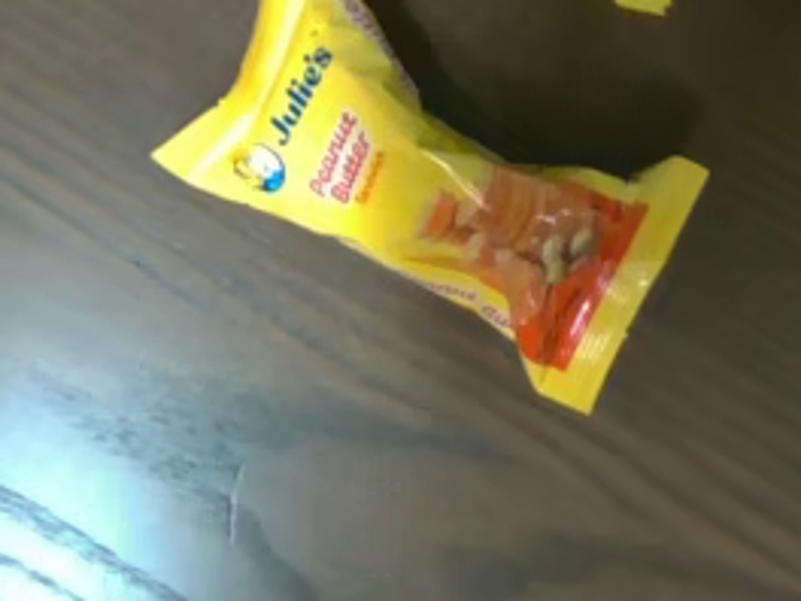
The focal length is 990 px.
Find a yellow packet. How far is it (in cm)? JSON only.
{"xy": [538, 247], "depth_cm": 22.3}
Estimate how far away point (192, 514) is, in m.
0.27
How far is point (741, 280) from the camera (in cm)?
26.1
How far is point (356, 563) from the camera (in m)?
0.27
